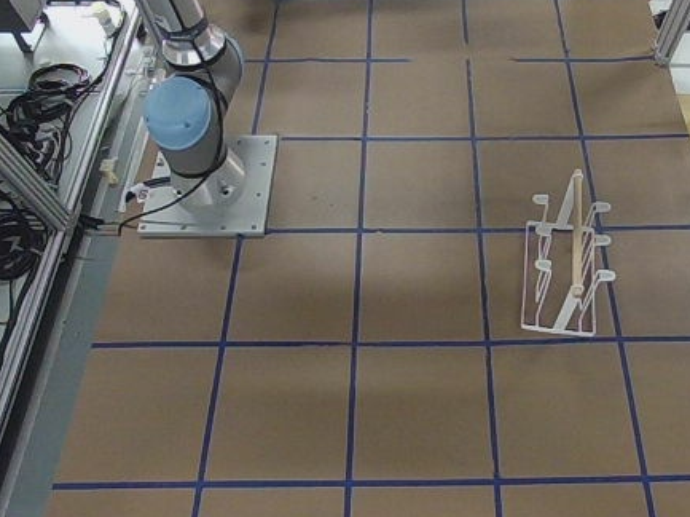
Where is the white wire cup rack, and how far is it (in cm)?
(560, 262), 113.8 cm
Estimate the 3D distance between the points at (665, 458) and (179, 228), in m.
0.98
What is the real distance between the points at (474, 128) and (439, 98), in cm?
12.0
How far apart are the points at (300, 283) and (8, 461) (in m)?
1.30
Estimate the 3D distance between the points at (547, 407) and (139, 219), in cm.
87.0
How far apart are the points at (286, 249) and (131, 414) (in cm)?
39.5
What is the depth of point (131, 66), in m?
2.48
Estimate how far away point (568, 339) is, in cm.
106.2
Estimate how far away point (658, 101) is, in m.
1.35
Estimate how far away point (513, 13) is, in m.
1.50
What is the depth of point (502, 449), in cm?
97.1
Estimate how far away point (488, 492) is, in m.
0.94
